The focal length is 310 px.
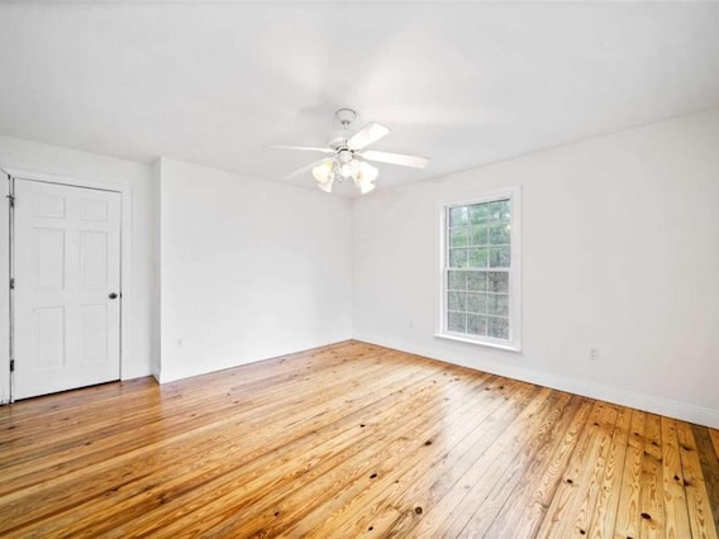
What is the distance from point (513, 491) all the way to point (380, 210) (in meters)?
4.08

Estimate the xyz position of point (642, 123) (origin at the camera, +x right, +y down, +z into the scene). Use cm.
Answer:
(248, -128, 272)

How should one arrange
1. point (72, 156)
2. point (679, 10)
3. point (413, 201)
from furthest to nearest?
point (413, 201) > point (72, 156) > point (679, 10)

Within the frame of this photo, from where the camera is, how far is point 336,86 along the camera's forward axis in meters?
2.13

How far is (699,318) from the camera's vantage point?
255 cm

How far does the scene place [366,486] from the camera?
1.87 m

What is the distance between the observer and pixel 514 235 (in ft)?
11.9

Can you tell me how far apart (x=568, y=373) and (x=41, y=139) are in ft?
19.0

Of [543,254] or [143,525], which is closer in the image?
[143,525]

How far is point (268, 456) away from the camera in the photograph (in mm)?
2183

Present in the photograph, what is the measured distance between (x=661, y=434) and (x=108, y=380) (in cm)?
530

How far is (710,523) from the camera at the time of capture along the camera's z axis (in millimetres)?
1564

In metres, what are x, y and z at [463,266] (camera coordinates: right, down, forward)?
(1.41, -0.04, 4.22)

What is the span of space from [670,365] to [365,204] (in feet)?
13.9

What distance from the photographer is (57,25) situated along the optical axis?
1652 mm

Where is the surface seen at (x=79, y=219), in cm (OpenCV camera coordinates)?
(-302, -54, 342)

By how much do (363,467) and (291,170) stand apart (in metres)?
3.38

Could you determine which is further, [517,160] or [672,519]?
[517,160]

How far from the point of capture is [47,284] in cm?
326

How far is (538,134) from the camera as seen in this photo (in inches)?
116

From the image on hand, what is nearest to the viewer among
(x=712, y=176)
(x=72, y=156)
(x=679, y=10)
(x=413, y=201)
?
(x=679, y=10)

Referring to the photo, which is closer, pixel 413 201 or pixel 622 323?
pixel 622 323

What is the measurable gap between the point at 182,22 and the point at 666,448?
404cm
